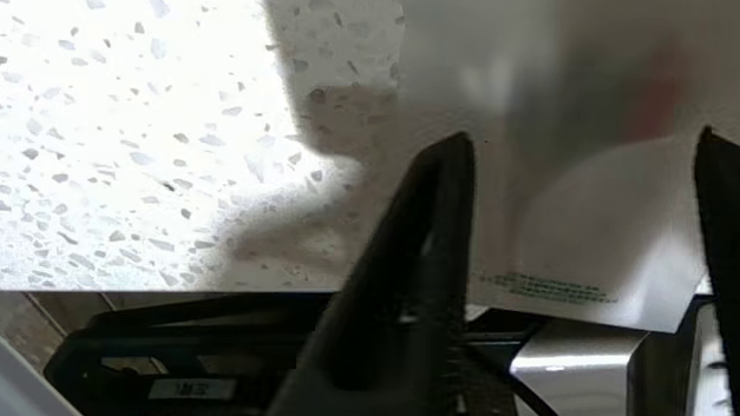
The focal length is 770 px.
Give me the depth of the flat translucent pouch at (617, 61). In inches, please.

Maybe 5.0 in.

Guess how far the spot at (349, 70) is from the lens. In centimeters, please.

About 13.9 cm from the camera.

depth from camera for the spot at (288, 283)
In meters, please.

0.191 m or so.

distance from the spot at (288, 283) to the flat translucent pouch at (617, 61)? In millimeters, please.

Somewhere around 99 mm.

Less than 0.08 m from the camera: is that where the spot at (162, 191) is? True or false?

False

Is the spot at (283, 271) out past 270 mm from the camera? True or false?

False

